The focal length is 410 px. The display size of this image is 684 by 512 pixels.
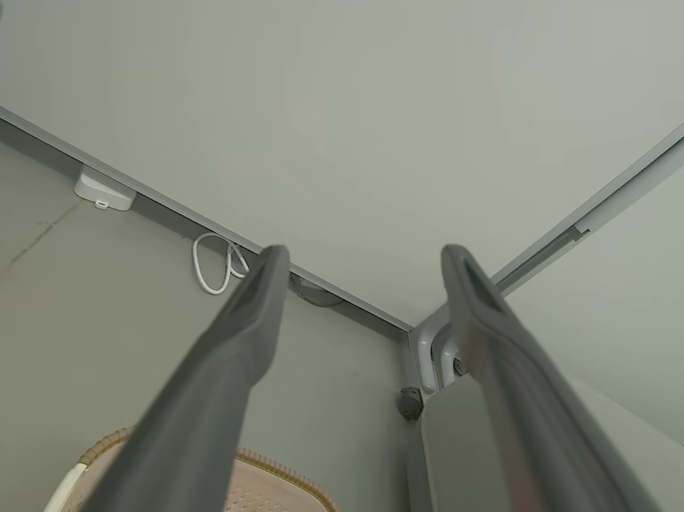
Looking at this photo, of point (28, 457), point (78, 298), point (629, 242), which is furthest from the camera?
point (629, 242)

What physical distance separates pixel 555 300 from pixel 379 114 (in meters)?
0.603

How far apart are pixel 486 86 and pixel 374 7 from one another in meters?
0.210

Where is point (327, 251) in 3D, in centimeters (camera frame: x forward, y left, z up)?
(82.7, 2.5, 0.9)

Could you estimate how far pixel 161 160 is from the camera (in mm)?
708

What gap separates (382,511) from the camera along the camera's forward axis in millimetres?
693

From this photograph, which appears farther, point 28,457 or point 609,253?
point 609,253

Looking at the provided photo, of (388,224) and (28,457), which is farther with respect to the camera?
(388,224)

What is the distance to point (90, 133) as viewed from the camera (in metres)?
0.680

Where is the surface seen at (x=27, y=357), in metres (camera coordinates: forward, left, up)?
(0.537, 0.392, -0.127)

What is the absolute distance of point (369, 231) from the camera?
792mm

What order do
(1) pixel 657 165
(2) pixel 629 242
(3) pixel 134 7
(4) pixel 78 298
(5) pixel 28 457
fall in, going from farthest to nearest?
(2) pixel 629 242 → (1) pixel 657 165 → (4) pixel 78 298 → (3) pixel 134 7 → (5) pixel 28 457

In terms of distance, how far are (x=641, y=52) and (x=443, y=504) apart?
29.41 inches

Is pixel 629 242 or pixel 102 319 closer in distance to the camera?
pixel 102 319

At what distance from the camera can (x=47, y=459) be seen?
1.586 feet

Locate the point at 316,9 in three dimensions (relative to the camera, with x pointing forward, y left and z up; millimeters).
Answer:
(551, 35, 347)

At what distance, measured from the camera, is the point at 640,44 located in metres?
0.553

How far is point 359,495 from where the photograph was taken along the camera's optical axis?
27.14 inches

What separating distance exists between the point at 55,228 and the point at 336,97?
494 millimetres

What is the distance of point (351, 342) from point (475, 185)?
43.8 centimetres

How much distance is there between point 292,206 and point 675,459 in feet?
2.576

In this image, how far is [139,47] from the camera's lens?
593 millimetres

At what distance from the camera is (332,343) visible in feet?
2.885
